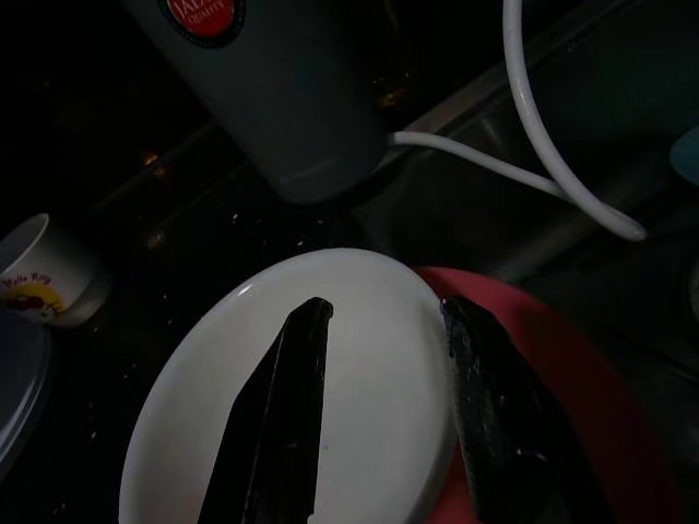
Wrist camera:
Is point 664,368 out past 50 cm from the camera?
no
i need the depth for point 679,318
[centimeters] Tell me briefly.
Relative to the camera, point 679,318 sits at a depth of 37.4 cm.
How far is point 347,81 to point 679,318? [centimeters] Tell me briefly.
The estimated distance from point 679,318 to point 347,81 is 33.8 cm.
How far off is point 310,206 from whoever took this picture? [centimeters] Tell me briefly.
The camera sees point 310,206 at a depth of 35.0 cm.
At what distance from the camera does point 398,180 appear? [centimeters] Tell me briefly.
Along the camera's viewing axis, point 398,180 is 36.6 cm out.
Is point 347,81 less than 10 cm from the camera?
no
